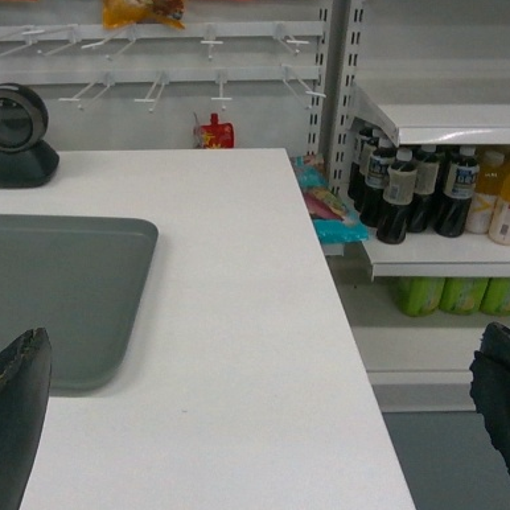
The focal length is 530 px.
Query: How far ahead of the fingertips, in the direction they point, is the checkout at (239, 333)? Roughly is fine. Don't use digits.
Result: Twenty-eight centimetres
